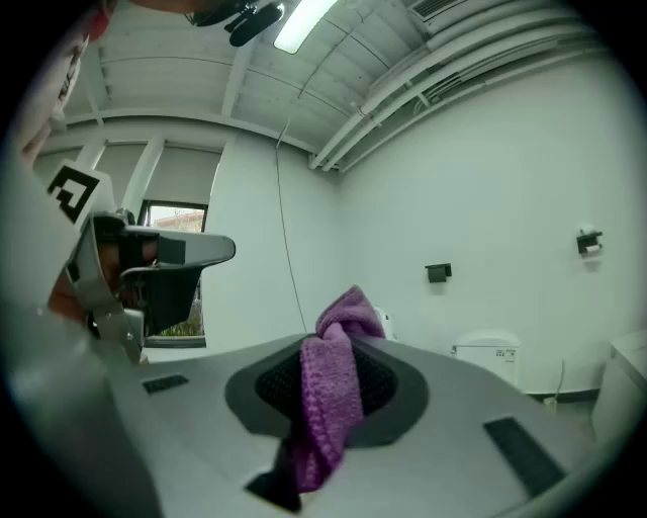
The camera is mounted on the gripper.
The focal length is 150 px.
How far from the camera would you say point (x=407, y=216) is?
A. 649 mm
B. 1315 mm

B.

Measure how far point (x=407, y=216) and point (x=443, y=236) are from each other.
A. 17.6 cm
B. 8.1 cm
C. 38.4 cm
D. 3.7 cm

C.

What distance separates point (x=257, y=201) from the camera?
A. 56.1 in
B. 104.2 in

A.

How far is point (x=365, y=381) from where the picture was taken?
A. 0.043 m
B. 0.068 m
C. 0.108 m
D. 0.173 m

B.

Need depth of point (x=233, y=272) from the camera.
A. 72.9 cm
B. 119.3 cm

B.

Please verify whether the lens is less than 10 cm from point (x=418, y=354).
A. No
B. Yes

B.

